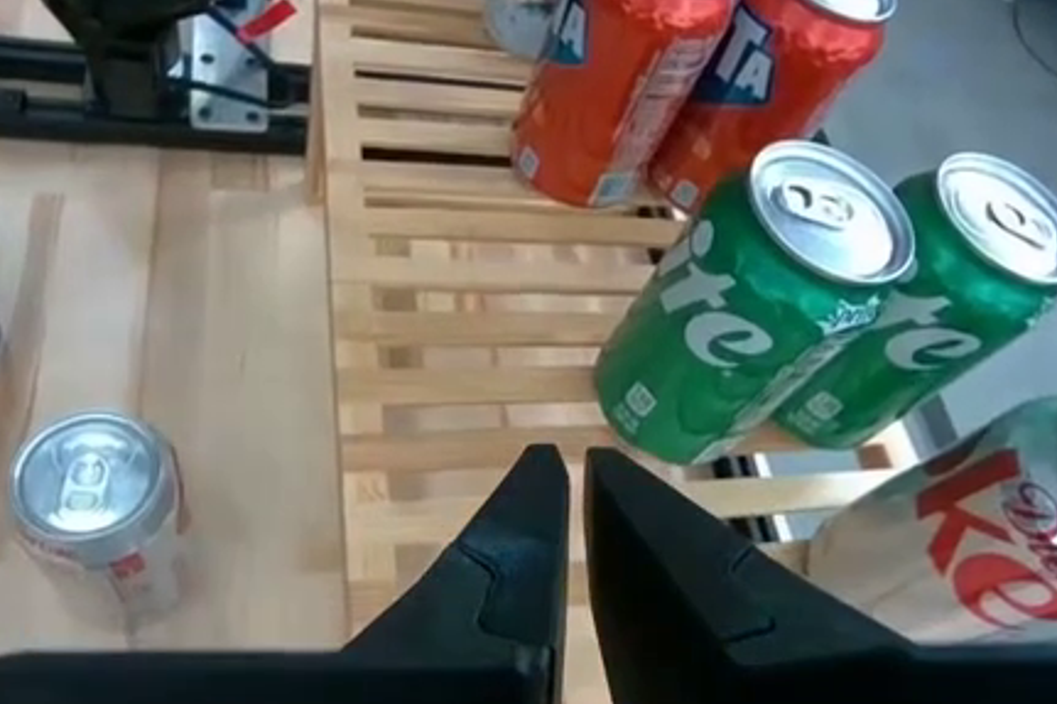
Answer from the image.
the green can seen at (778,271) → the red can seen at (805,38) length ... 130 mm
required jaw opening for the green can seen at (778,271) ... 56 mm
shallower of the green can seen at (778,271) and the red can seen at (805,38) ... the green can
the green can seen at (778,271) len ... 127 mm
